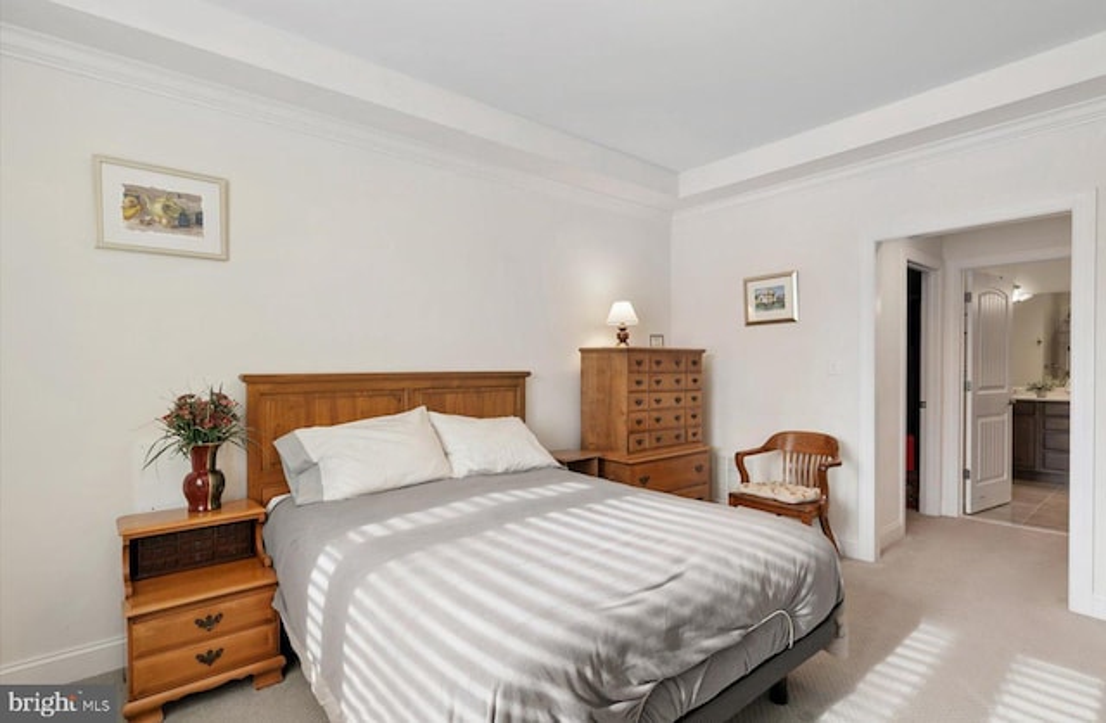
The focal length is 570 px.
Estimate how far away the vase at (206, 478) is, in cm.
239.6
